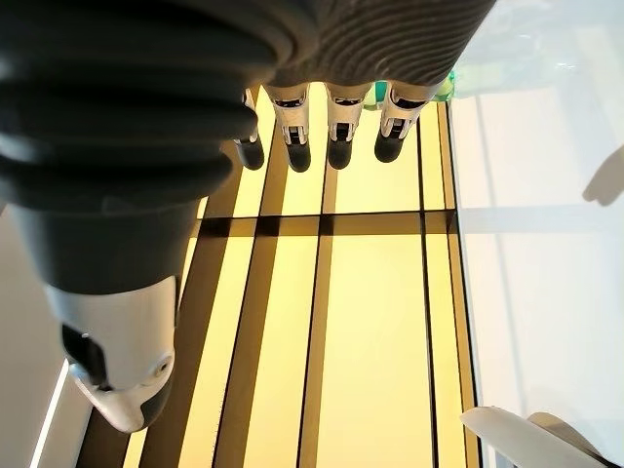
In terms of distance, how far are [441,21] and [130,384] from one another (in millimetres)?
114

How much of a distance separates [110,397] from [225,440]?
2.550 feet

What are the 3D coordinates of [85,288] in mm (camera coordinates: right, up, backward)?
(-42, -8, -61)

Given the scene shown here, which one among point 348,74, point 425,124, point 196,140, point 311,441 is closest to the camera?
point 196,140

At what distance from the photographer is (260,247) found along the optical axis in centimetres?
89.4

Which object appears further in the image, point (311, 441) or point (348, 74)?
point (311, 441)

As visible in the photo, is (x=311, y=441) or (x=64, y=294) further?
(x=311, y=441)

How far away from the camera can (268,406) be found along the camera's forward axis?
0.736 m

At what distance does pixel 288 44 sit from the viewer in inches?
2.46

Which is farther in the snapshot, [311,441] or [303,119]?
[311,441]

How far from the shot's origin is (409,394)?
667mm

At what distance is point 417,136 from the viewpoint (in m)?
0.845

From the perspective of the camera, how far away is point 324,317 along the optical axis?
777 millimetres

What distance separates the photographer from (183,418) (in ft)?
2.539

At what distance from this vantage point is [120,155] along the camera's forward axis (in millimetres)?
54

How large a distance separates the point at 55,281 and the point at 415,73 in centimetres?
10.3

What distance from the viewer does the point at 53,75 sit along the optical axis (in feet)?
0.152

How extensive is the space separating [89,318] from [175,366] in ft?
2.852

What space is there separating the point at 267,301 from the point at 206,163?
0.786 m

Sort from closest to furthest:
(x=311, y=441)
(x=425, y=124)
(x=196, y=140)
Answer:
(x=196, y=140) → (x=311, y=441) → (x=425, y=124)

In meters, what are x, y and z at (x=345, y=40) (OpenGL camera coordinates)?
(0.012, 0.053, -0.078)

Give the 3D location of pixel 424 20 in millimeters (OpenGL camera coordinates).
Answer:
(30, 55, -74)

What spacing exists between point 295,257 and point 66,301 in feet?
2.613
